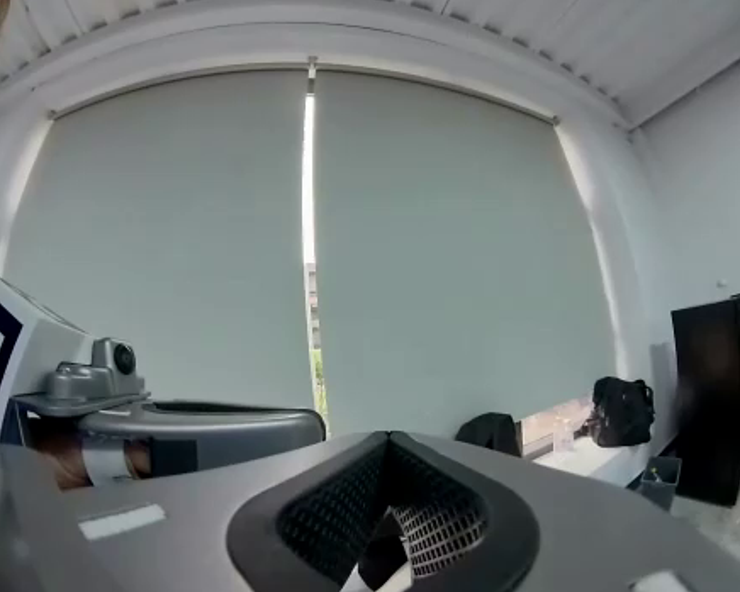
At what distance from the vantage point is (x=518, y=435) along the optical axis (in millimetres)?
976

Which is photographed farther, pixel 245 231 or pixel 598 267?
pixel 598 267

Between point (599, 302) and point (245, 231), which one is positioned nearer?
point (245, 231)

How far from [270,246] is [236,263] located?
0.14 meters

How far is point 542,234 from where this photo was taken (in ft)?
4.03

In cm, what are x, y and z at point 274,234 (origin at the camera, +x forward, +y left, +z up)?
(95.3, 36.8, 23.4)

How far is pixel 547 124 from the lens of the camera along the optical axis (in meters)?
1.50

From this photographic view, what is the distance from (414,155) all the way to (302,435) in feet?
4.27

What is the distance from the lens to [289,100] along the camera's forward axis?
1.08 metres

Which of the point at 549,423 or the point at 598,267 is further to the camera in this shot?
the point at 598,267

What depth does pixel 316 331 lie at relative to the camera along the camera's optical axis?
0.91 m

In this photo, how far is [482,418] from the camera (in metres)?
0.87

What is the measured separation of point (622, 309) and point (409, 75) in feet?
6.36

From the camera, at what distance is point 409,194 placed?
3.580 feet

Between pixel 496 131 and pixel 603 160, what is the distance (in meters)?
0.82

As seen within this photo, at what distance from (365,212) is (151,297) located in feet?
2.94

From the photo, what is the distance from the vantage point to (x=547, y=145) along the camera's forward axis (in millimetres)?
1434

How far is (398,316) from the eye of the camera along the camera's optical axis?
97.4 cm

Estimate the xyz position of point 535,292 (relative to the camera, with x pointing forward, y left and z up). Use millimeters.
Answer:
(1138, -823, 21)

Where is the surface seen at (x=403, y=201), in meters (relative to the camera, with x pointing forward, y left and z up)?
(1.078, -0.140, 0.414)

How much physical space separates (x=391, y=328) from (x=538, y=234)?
0.99 m

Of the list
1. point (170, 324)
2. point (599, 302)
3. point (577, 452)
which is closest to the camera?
point (170, 324)

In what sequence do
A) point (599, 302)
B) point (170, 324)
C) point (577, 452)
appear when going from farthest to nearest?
point (599, 302) → point (577, 452) → point (170, 324)
